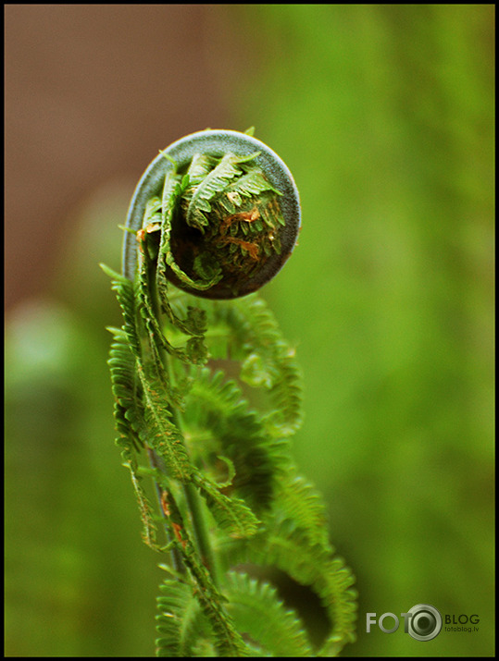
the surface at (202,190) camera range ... 190mm
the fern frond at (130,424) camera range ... 194mm
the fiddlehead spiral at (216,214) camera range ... 194mm
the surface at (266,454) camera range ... 222mm
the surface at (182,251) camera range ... 200mm
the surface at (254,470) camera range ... 223mm
